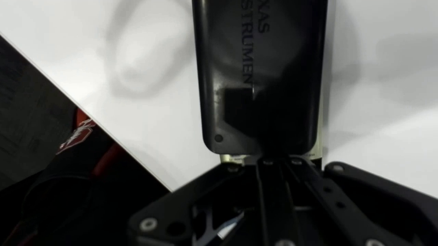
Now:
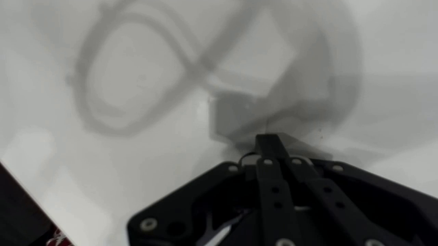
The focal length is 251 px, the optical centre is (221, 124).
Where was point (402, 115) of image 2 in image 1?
out of view
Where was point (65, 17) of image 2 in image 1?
out of view
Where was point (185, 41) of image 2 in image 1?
out of view
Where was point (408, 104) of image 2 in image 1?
out of view
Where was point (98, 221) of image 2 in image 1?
[61, 39]
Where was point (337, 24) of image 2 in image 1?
out of view
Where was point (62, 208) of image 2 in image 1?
[22, 31]
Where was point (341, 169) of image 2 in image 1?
on the gripper
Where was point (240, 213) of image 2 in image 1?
on the gripper
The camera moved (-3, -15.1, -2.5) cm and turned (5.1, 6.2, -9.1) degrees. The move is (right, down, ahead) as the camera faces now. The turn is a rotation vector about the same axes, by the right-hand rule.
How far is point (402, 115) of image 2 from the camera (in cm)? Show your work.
Same point in image 1: out of view, so can't triangulate
Depth ≈ 16.4 cm
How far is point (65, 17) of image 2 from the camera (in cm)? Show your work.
Same point in image 1: out of view, so can't triangulate
Depth ≈ 16.3 cm
